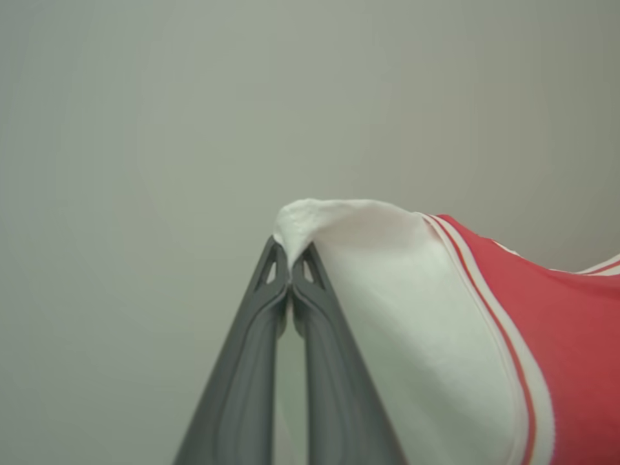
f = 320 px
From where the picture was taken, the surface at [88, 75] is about 30.8 cm away.
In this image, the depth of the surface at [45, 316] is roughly 29.2 cm.
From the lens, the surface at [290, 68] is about 33.9 cm away.
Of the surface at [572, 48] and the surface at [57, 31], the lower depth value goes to the surface at [57, 31].
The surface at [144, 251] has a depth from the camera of 28.9 cm.
